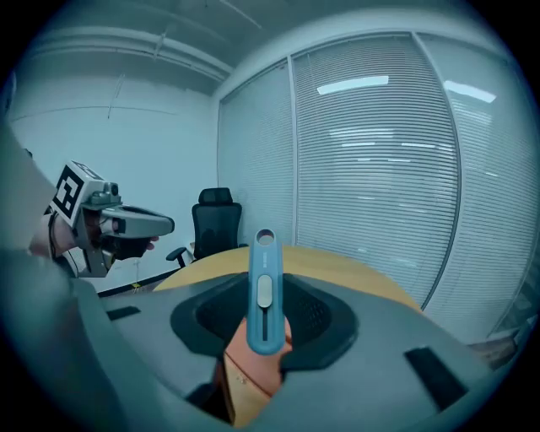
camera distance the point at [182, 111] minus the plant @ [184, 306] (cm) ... Not in the image
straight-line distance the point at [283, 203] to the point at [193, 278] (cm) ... 79.5
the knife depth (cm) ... 9.5
